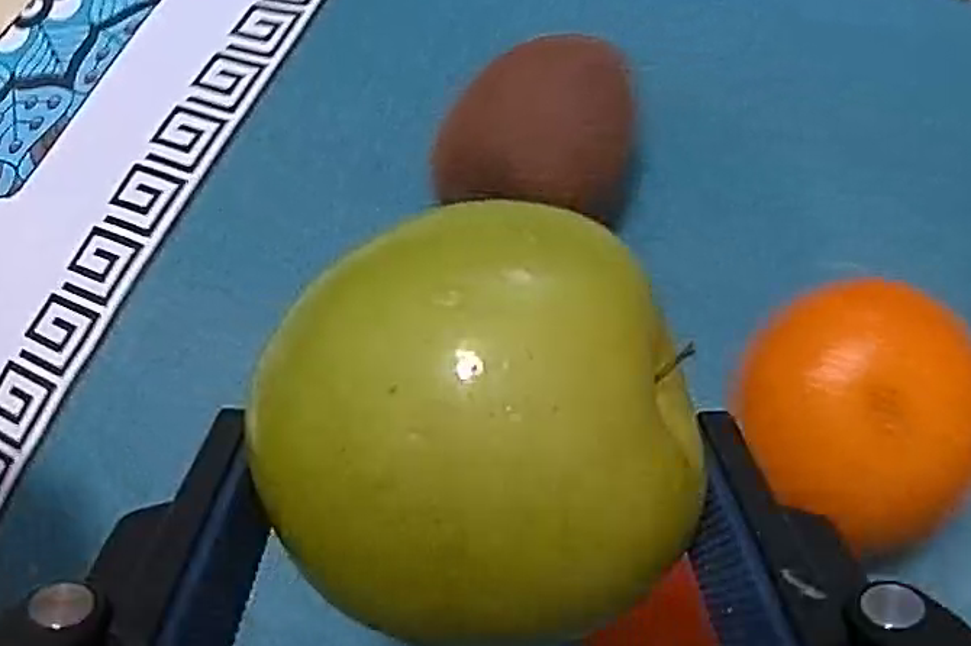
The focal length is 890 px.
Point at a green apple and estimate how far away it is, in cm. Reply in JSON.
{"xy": [470, 409], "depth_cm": 8.1}
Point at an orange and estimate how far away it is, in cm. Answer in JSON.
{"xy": [865, 396], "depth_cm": 15.6}
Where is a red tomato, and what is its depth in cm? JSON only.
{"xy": [664, 638], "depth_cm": 15.2}
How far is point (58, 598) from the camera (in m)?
0.072
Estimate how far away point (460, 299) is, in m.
0.086
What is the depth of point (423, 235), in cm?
9.6
